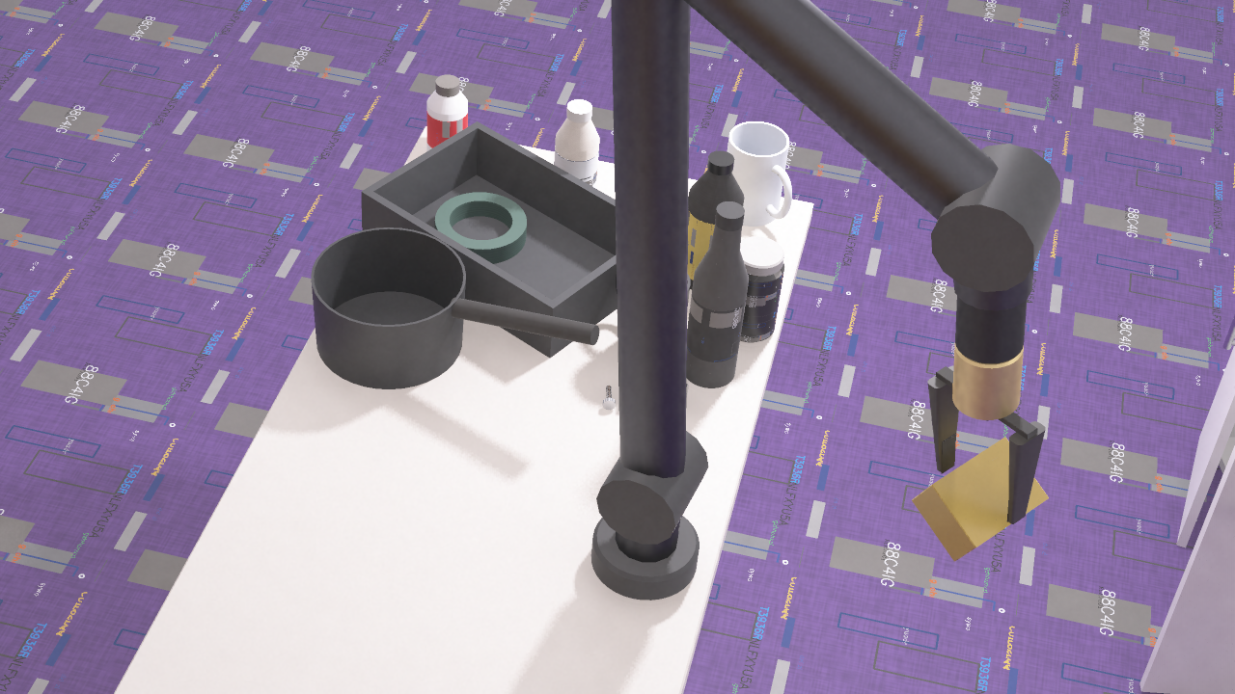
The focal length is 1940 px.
Input: is the box over 0.2m wide
Reply YES or NO.
Output: NO.
Input: Which of the bottle at column 446, row 111 and the box is the camera farther from?
Output: Farther: the bottle
Input: For this image, determine the depth of the pot.
Output: It's 2.26m away.
